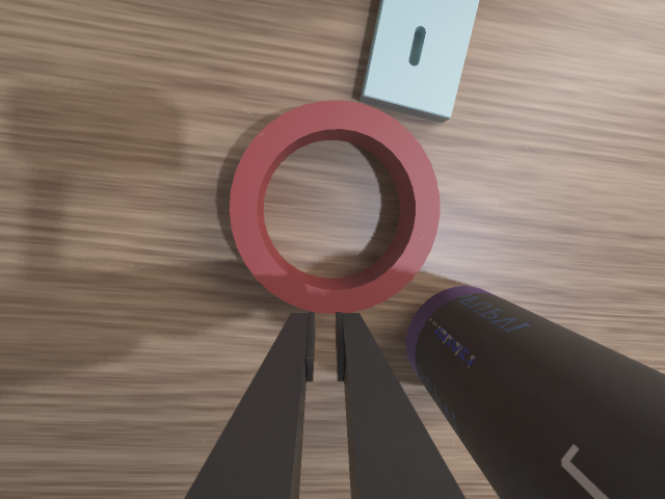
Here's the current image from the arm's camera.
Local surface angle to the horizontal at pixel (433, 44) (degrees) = 0
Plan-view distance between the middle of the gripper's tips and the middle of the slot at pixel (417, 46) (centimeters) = 13.1
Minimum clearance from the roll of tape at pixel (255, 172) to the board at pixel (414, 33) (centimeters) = 0.9
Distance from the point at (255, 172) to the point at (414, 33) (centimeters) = 10.4
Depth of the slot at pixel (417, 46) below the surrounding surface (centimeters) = 0.7
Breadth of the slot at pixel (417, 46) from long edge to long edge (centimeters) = 0.6
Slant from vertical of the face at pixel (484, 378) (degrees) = 0
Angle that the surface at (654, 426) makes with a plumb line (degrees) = 0
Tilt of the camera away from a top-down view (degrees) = 10
